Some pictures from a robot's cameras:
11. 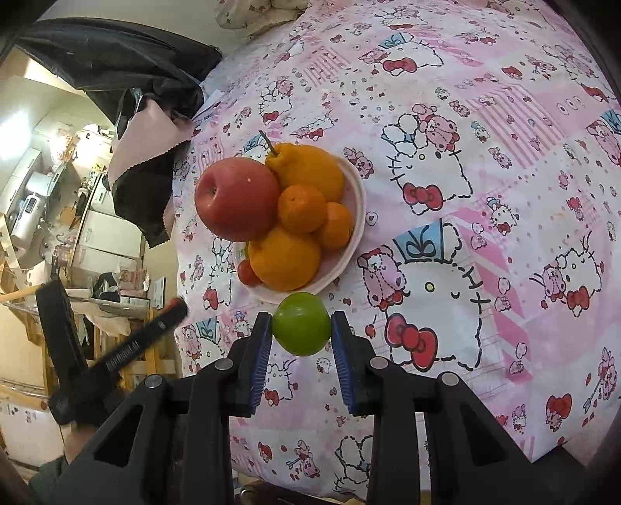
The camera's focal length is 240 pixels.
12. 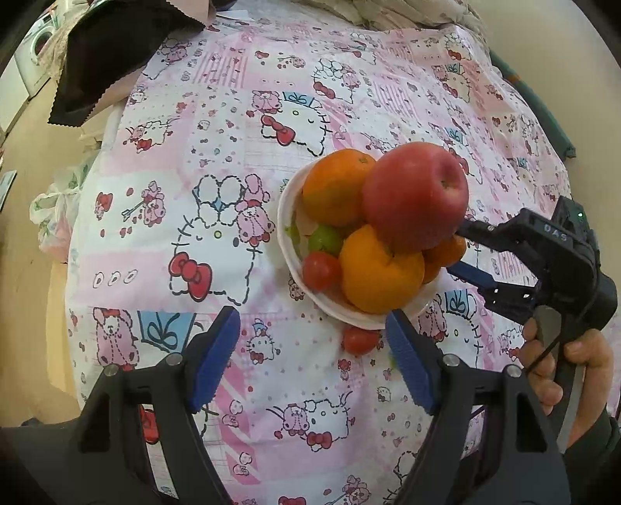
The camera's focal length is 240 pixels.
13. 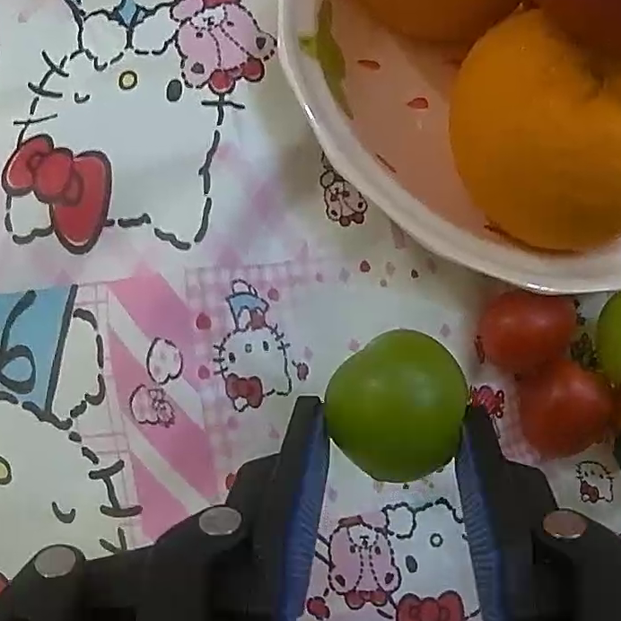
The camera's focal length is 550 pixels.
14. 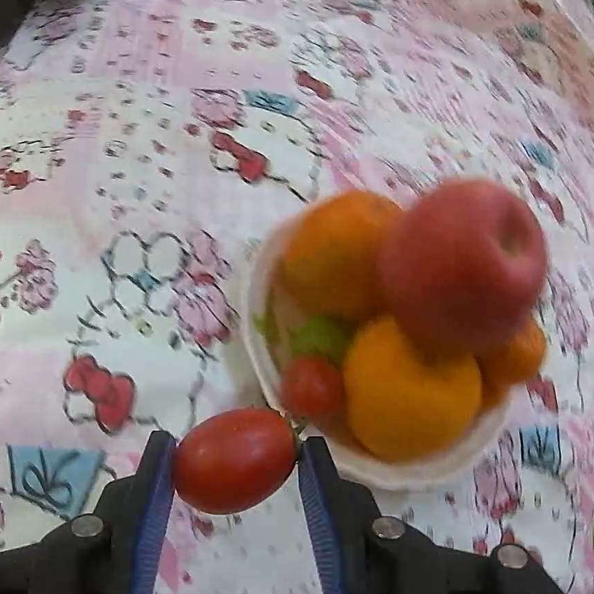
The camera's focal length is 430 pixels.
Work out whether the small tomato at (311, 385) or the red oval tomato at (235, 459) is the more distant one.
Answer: the small tomato
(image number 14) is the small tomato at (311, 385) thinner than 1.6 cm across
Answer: no
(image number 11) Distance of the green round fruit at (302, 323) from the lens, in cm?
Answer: 11.7 cm
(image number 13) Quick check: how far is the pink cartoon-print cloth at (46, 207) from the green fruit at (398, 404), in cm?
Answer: 12.6 cm
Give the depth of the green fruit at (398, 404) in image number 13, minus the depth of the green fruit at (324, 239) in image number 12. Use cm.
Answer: -11.1 cm
